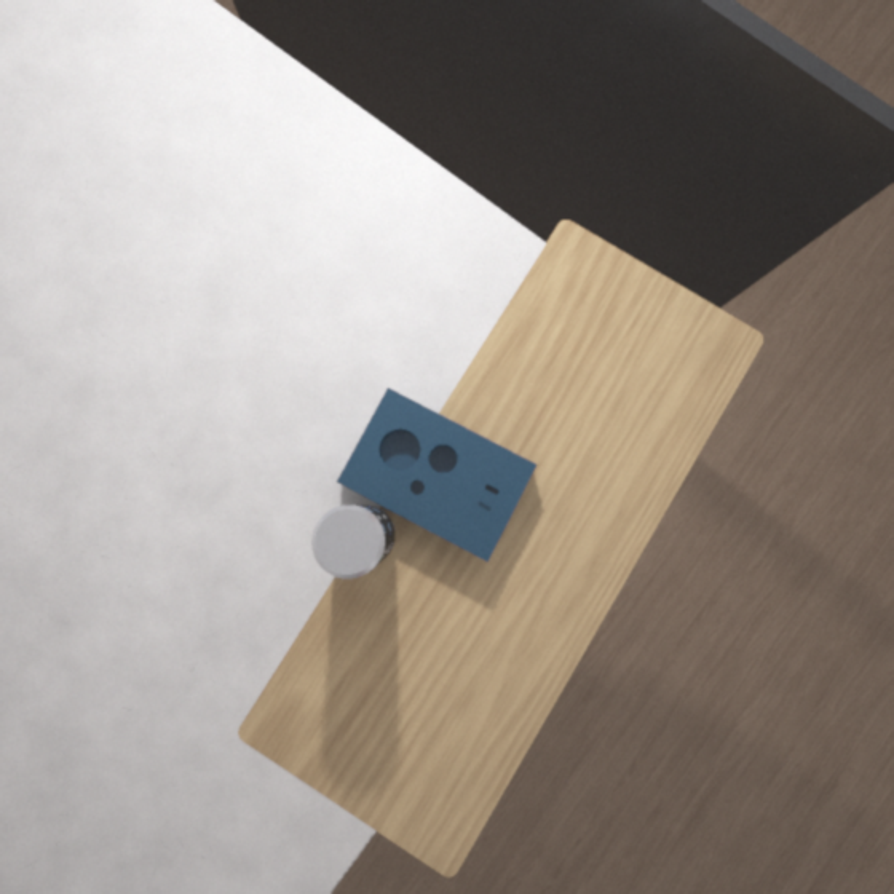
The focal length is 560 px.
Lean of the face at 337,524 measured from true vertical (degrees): 90°
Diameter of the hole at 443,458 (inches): 1.2 inches
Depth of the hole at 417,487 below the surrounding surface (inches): 0.5 inches
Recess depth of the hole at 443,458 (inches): 0.8 inches
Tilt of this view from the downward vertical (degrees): 6°
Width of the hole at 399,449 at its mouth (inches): 1.7 inches
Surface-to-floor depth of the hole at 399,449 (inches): 0.7 inches
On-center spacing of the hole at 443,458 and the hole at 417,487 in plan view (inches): 1.6 inches
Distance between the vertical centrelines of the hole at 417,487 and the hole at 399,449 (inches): 1.8 inches
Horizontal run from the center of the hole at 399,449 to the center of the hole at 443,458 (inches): 1.9 inches
